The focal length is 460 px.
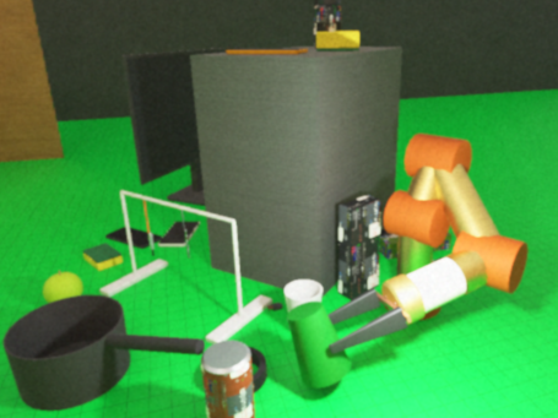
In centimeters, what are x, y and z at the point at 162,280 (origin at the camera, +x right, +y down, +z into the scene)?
(-26.1, 16.0, 106.7)

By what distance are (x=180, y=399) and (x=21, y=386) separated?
0.762 ft

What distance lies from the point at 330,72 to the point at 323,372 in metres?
0.510

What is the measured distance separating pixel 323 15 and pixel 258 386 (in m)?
0.779

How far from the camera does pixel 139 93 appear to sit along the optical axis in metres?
1.268

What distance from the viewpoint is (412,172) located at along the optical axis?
2.834ft

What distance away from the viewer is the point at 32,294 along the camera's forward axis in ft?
3.404

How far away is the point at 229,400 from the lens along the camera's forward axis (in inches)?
24.28

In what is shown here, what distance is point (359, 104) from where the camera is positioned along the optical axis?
95.8 cm

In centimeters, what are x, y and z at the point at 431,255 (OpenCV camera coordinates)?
(28.9, 8.8, 85.4)

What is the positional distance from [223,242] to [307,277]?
0.220 m

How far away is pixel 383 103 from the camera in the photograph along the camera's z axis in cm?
107.1

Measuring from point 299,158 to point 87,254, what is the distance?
610 millimetres

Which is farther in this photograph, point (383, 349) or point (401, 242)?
point (401, 242)

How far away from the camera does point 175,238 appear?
125.3 centimetres

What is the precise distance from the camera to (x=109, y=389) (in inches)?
29.66

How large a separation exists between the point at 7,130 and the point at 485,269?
80.06 inches

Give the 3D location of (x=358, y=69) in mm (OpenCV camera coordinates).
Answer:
(164, -287, 923)

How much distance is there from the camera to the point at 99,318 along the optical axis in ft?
2.800
